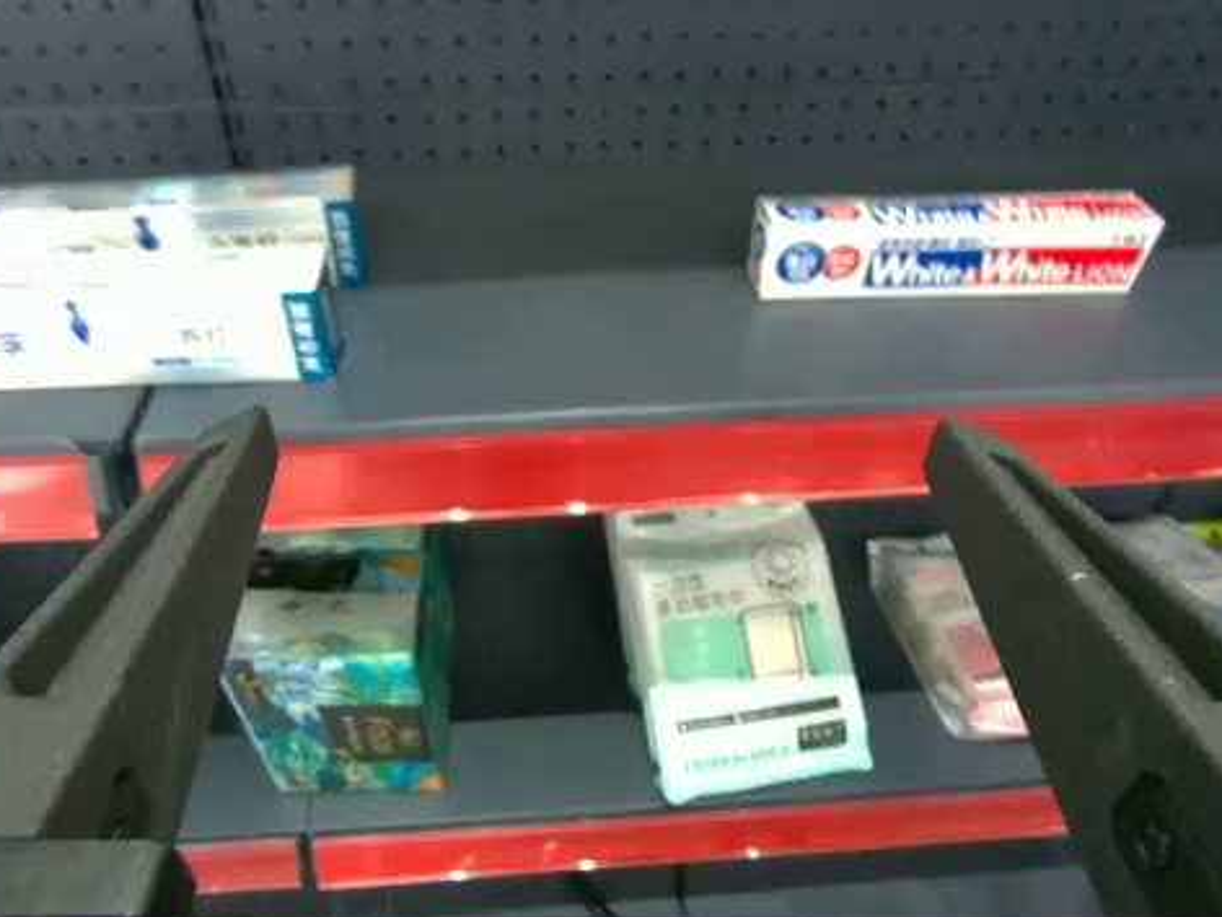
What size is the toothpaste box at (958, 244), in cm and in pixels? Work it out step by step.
Physical span ≈ 19.9 cm
Edges: (751, 248), (1155, 242)
Span in pixels = sqrt((1155 - 751)^2 + (248 - 242)^2) = 404 px
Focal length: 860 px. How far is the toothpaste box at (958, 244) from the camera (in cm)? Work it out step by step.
Distance from the camera = focal length * physical span / span in pixels = 860 * 19.9 / 404 = 42.4 cm
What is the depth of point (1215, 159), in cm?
58.4
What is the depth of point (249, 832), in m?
0.658
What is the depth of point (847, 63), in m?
0.583
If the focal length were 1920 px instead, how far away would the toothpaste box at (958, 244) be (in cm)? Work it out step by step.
Distance from the camera = focal length * physical span / span in pixels = 1920 * 19.9 / 404 = 94.6 cm
